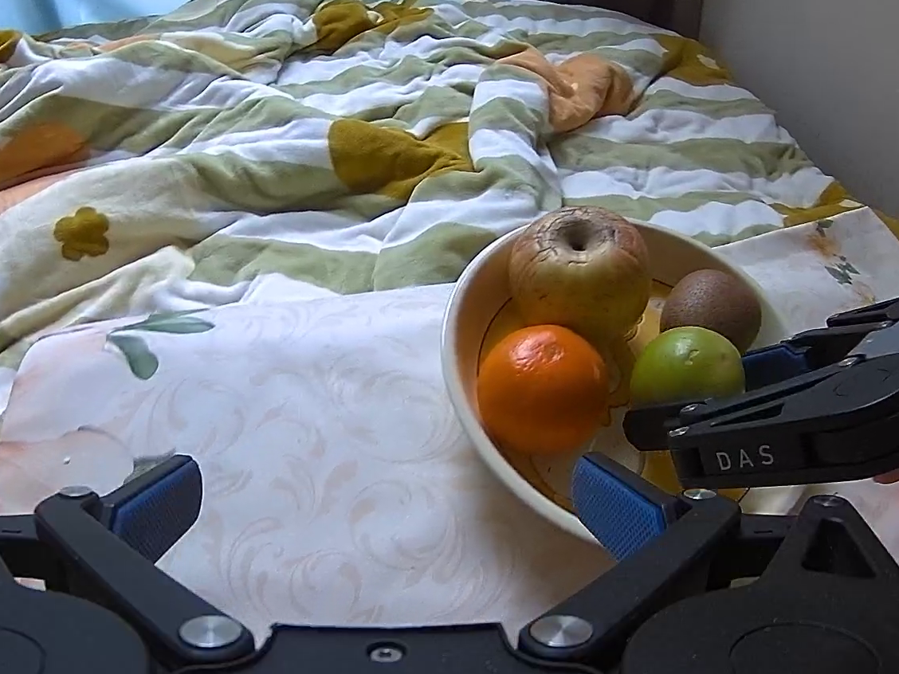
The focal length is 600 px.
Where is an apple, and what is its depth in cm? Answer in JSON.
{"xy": [579, 267], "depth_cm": 25.6}
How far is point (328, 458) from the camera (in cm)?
26.5
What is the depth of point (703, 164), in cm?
73.7
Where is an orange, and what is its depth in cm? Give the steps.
Position in the image: (543, 382)
Endpoints: (542, 325), (542, 453)
Size in pixels = 453 - 325 = 128 px
Real size ≈ 5.4 cm
Depth = focal length * real size / size in pixels = 600 * 5.4 / 128 = 25.3 cm
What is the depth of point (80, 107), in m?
0.68
